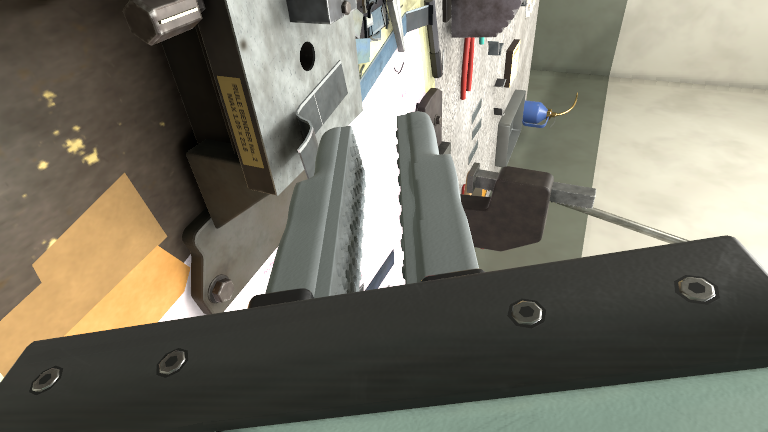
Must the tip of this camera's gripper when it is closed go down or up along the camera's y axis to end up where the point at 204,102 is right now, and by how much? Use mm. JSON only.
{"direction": "up", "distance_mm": 43}

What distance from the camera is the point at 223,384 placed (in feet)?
0.199

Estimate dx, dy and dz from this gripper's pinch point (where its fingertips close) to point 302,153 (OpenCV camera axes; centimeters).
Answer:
(-4.0, -0.9, 8.0)

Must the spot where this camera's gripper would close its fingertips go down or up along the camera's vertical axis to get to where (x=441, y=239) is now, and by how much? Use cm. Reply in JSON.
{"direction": "down", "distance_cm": 2.8}

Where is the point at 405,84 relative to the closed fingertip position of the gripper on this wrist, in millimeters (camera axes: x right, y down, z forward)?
(29, -150, 447)

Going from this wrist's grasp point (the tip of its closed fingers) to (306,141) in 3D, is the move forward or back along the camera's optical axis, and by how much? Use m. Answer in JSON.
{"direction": "forward", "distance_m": 0.081}

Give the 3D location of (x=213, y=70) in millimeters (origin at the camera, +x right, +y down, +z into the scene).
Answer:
(-82, -70, 219)

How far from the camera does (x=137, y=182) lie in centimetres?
25.8

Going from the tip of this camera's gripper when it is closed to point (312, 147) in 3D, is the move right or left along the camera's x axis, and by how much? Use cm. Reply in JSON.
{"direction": "left", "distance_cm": 3.7}

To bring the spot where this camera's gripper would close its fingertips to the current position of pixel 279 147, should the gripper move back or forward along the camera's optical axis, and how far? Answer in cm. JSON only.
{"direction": "forward", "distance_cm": 9.6}

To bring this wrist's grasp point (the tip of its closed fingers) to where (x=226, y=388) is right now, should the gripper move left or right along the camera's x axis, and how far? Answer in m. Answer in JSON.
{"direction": "left", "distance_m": 0.020}

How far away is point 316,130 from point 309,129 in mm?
28

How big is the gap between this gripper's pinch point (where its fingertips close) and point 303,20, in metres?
0.116

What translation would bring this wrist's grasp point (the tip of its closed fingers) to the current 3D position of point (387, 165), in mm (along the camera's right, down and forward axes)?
(6, -43, 446)

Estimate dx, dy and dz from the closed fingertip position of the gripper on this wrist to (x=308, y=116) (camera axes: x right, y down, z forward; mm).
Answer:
(-43, -35, 114)

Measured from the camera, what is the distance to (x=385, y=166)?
591 mm

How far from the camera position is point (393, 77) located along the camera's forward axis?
1.828 ft

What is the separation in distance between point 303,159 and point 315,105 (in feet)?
0.170

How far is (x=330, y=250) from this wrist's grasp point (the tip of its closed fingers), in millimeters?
62
